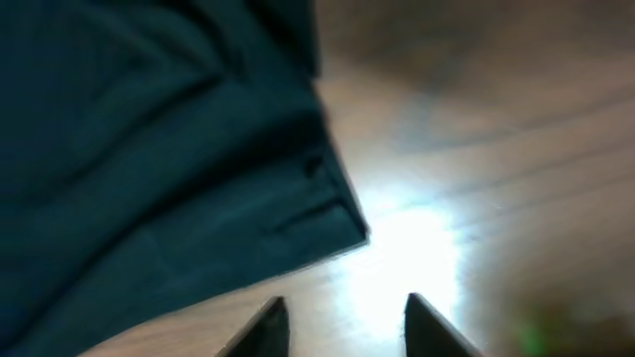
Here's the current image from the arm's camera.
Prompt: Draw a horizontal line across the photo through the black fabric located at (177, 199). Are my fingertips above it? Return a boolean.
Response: false

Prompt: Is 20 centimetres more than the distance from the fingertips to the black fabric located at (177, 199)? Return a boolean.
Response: true

